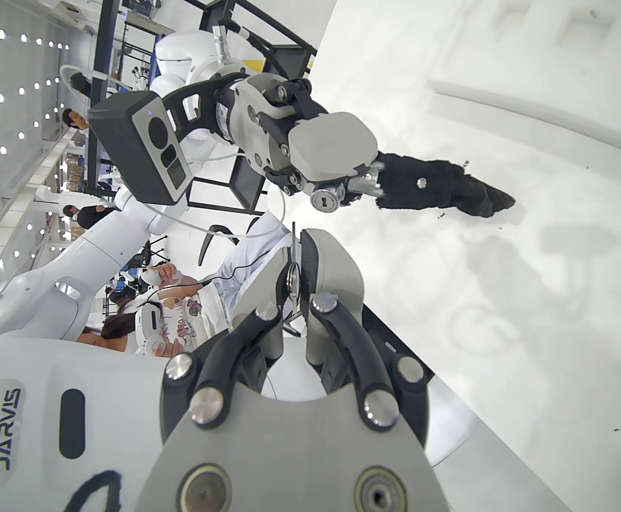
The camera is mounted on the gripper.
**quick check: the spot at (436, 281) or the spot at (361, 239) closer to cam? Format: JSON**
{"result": "spot at (436, 281)"}

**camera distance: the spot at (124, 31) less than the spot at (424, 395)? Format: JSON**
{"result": false}

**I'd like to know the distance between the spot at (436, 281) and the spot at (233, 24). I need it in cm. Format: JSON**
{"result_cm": 40.9}

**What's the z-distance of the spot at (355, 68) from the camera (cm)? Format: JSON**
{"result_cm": 48.0}

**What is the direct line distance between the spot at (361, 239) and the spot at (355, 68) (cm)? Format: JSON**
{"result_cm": 36.7}

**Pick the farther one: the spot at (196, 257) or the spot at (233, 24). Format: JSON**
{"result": "spot at (196, 257)"}

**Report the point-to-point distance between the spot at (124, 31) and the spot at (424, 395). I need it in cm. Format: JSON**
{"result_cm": 516.8}

